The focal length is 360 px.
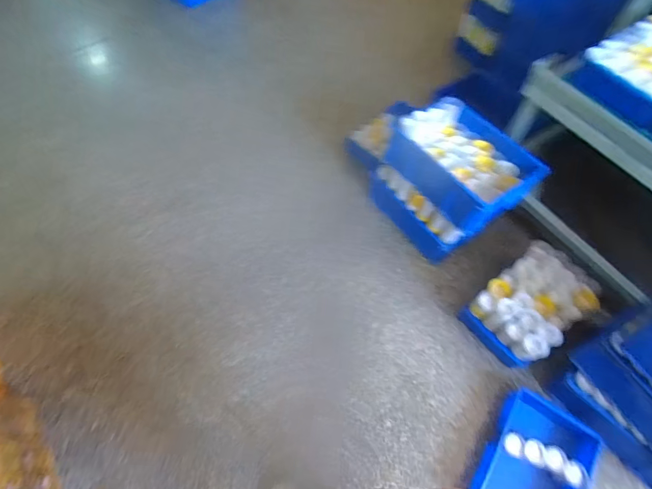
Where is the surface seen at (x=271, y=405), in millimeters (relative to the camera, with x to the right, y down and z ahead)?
(-188, 559, 1240)

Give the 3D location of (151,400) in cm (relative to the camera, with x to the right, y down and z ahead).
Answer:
(-59.8, 53.3, 122.6)

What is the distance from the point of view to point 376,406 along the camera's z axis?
123.9 centimetres

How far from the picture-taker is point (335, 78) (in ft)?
6.602

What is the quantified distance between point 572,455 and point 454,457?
0.347 metres

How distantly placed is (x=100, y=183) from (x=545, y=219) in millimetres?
1953

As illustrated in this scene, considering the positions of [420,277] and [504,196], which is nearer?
[504,196]

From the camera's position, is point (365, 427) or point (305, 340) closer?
point (365, 427)

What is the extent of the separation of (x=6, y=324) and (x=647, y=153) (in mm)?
2242

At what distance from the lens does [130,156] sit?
1.804 meters

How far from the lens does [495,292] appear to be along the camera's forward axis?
120.0 centimetres

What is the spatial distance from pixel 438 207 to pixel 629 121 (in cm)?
61.8

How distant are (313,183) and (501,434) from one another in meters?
1.275

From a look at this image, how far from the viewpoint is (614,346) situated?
3.360 feet

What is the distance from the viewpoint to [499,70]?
1914 millimetres

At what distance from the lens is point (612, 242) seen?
1.426m

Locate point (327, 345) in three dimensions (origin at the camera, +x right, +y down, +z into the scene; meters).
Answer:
(0.005, 0.379, 1.346)

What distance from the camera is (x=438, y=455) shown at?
46.03 inches

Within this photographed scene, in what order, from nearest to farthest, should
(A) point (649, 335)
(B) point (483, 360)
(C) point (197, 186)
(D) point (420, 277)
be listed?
(A) point (649, 335) → (B) point (483, 360) → (D) point (420, 277) → (C) point (197, 186)

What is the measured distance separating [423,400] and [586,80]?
3.932 feet

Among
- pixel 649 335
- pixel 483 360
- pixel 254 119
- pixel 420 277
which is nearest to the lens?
pixel 649 335

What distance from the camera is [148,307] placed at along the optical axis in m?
1.383
